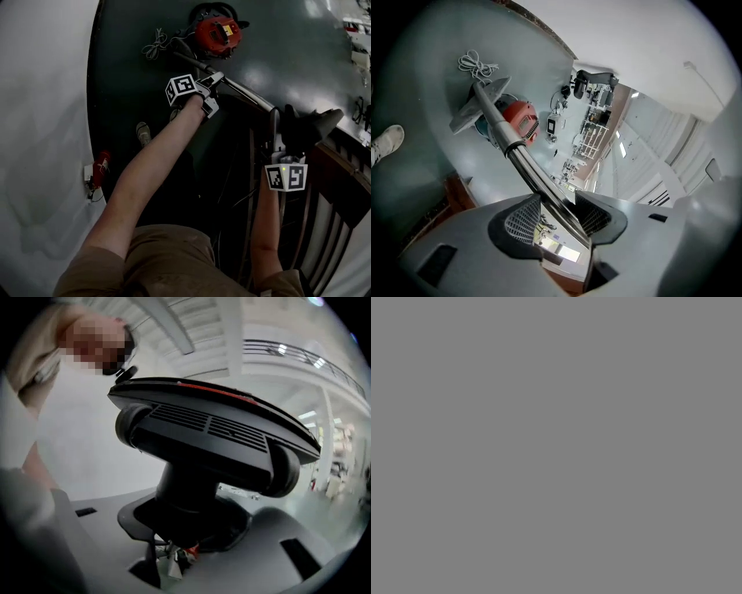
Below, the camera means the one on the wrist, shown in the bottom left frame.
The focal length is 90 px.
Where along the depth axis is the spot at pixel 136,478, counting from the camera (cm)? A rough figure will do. 90 centimetres from the camera.
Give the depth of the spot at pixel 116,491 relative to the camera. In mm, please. It's about 672 millimetres away.
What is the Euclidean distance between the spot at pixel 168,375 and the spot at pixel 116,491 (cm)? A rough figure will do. It comes to 199 centimetres.
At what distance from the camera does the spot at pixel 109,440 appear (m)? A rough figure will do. Estimated at 0.64 metres.
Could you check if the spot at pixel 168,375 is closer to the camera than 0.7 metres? no
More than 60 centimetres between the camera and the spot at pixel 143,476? yes
